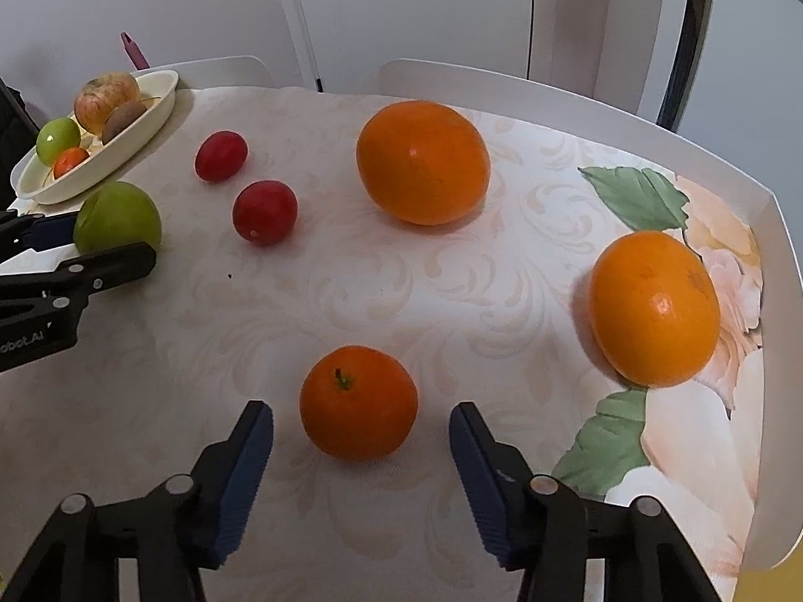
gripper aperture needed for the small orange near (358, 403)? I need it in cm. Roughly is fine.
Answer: 4 centimeters
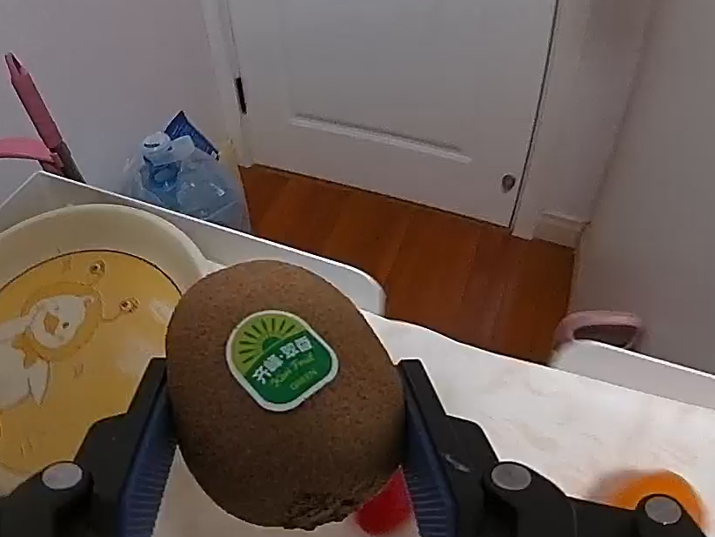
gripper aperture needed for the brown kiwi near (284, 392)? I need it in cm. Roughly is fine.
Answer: 5 centimeters
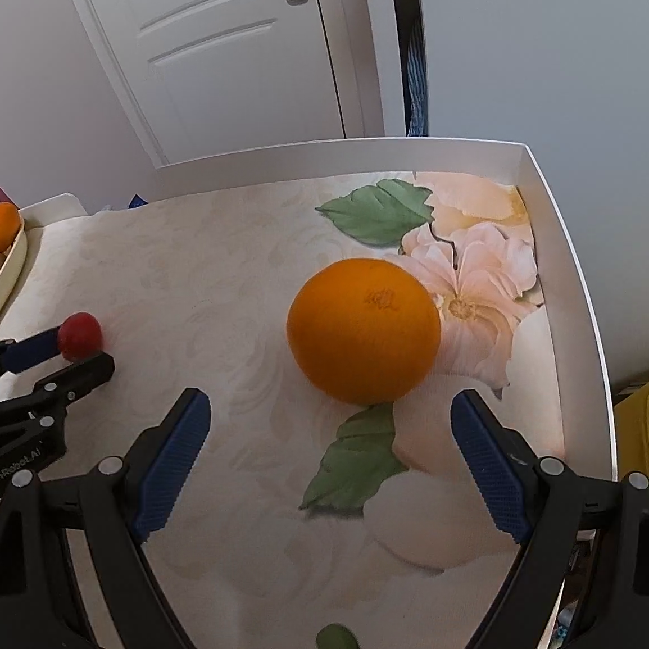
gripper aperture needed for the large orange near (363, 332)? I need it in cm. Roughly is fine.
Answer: 5 centimeters
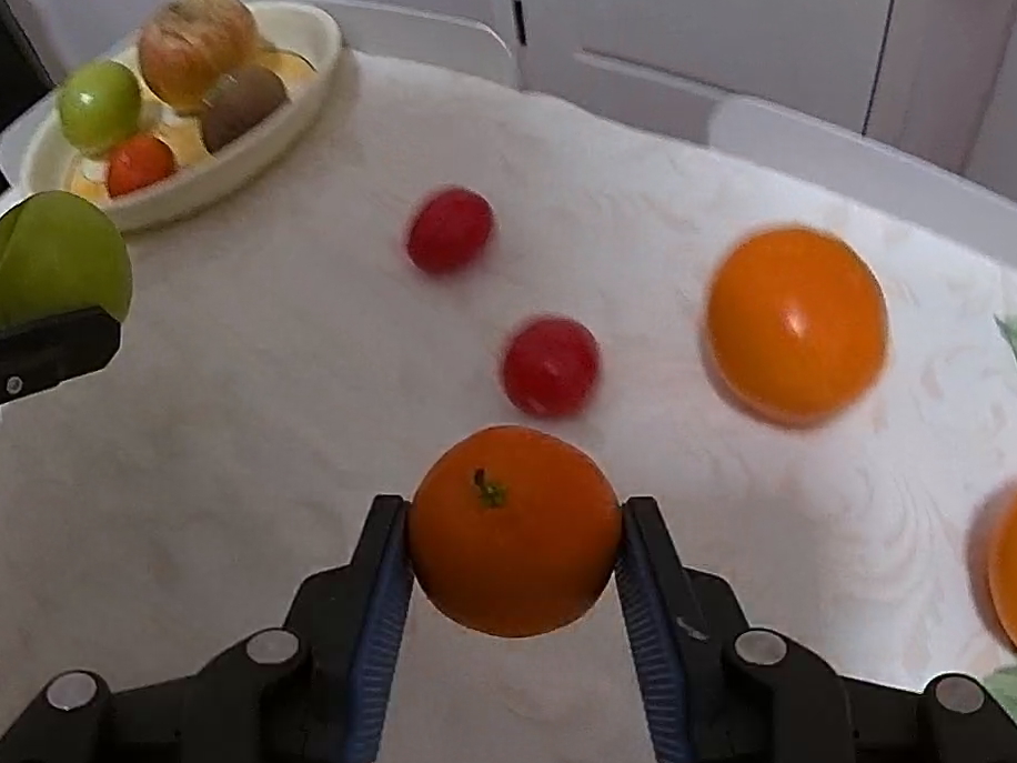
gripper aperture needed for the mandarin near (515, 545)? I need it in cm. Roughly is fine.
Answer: 3 centimeters
